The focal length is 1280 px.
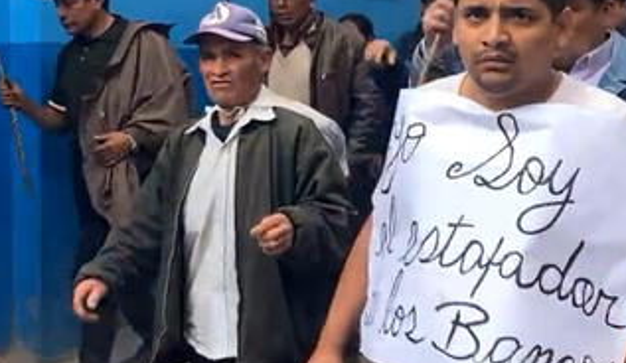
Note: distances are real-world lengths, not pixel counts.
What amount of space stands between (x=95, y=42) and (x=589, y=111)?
3168 millimetres

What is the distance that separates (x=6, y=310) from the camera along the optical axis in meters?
5.47

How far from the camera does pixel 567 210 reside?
2326 mm

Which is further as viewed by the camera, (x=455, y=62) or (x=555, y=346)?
(x=455, y=62)

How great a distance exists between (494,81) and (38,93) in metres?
3.36

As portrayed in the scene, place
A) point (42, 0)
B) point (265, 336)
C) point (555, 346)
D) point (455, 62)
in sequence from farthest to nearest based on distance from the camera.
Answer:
point (42, 0) → point (455, 62) → point (265, 336) → point (555, 346)

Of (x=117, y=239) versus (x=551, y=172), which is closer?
(x=551, y=172)

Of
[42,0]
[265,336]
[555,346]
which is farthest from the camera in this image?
[42,0]

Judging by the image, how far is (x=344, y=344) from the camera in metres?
2.67

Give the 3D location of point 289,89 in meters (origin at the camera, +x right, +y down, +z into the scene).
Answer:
(-0.10, -0.40, 5.56)

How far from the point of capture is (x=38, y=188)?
17.9 ft

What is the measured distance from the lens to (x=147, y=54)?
5.14 m

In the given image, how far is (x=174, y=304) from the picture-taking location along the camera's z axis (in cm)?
345

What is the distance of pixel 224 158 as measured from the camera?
136 inches

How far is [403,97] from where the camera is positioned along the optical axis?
261cm

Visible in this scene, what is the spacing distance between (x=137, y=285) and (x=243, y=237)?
35cm

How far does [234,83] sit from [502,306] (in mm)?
1371

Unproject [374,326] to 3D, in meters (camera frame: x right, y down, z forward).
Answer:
(0.12, 0.29, 2.54)

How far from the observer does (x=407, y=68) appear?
604 centimetres

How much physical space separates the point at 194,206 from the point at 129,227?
188 mm

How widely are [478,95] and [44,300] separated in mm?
3461

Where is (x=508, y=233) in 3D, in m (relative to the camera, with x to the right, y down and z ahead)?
(0.36, 0.09, 2.35)

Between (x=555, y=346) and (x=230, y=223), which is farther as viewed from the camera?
(x=230, y=223)
